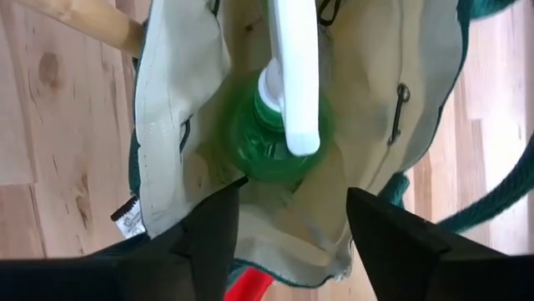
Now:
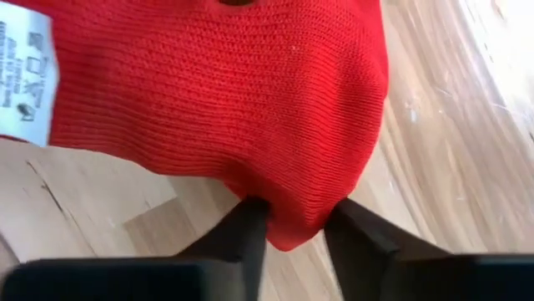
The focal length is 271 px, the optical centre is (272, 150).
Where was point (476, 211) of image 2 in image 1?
out of view
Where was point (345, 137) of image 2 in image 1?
out of view
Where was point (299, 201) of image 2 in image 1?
out of view
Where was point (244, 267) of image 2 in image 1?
on the gripper
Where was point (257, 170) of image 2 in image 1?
out of view
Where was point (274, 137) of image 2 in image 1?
out of view
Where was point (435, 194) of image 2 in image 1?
out of view
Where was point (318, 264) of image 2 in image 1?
out of view
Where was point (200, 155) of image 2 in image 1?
out of view
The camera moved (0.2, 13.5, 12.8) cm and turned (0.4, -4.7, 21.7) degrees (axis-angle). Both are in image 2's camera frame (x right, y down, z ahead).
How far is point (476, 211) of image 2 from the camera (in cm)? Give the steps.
Match in image 1: out of view, so can't triangulate
Estimated depth: about 13.5 cm
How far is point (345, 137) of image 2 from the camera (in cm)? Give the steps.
Match in image 1: out of view, so can't triangulate
Estimated depth: about 9.1 cm
